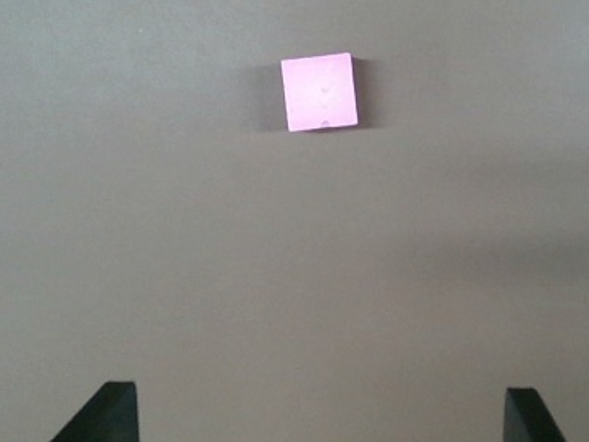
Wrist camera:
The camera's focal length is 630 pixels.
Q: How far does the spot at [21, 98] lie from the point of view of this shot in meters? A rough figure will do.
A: Close to 0.62 metres.
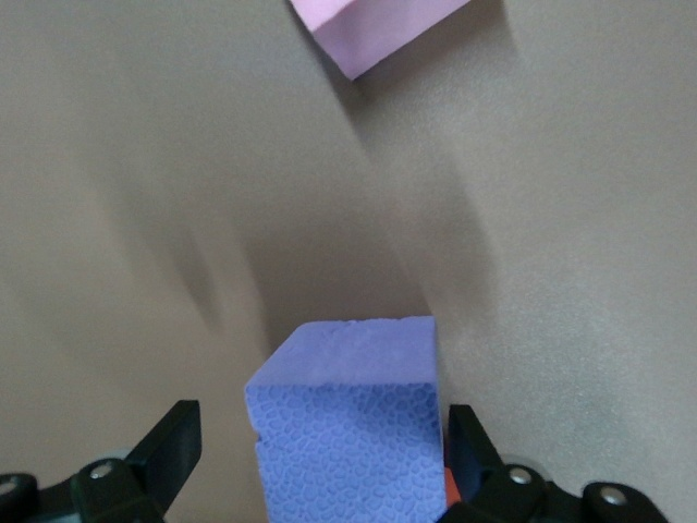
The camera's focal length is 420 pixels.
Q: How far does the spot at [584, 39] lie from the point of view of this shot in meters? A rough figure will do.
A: Close to 0.14 metres.
